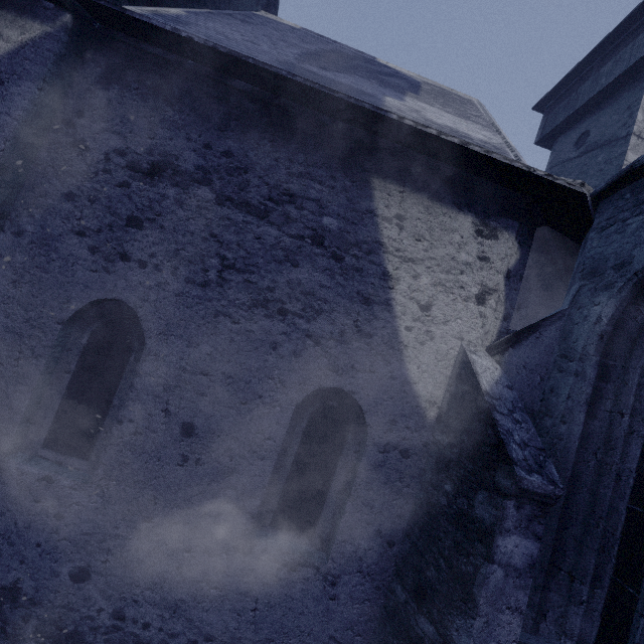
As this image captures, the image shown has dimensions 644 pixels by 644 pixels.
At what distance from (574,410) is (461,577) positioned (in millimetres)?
2027

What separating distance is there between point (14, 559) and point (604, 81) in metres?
15.3

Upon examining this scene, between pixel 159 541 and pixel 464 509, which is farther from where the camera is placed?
pixel 159 541

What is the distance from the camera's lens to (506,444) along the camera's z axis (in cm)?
318

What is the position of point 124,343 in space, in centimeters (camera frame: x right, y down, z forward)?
(-247, 27, 402)

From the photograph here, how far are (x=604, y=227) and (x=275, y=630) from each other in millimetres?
6071

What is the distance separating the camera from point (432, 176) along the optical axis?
4215 millimetres

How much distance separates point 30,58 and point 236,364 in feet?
13.6

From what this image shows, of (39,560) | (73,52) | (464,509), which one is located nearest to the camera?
(464,509)

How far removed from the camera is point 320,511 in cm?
405

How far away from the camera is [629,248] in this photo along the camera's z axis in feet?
10.9

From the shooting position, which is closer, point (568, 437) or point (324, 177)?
point (568, 437)

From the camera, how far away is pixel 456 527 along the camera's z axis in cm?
333

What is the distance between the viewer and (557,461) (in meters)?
3.33

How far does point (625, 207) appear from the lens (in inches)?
140

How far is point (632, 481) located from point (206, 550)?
4.43 metres

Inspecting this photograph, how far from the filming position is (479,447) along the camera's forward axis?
11.1ft

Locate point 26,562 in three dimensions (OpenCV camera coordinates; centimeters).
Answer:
(-331, 270, 361)

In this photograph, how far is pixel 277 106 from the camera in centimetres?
414

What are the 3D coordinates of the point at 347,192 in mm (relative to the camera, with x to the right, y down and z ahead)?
(329, -1656, 4125)

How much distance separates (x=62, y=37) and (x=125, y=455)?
16.0 feet

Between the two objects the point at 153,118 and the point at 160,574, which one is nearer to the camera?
the point at 160,574

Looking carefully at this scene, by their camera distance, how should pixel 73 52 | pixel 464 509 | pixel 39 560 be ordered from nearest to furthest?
pixel 464 509, pixel 39 560, pixel 73 52
